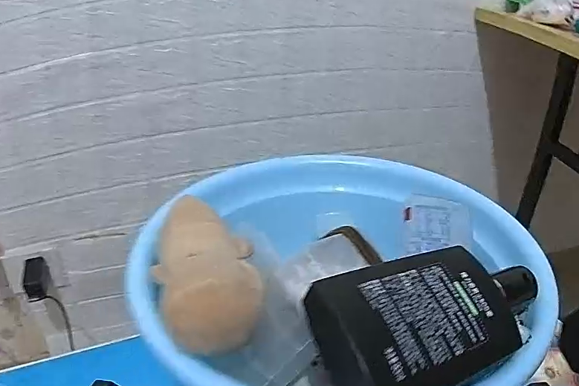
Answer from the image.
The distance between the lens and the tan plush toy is 190 millimetres.
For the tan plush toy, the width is 42 millimetres.
